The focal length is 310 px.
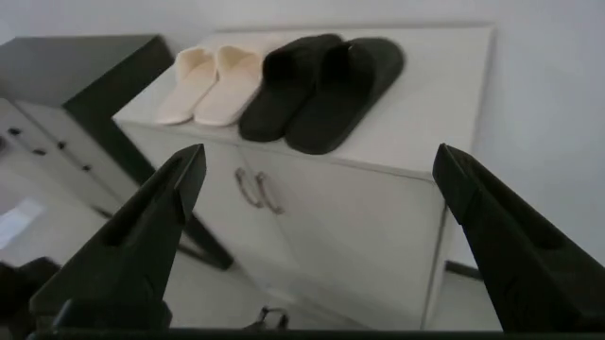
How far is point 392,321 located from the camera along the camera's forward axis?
2.210 feet

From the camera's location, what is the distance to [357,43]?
391 millimetres

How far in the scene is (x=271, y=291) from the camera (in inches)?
38.97

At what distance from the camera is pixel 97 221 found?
4.481 ft

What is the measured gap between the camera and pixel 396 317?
64.6 cm

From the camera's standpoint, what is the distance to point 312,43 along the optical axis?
1.333 feet

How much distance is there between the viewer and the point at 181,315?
3.405 feet
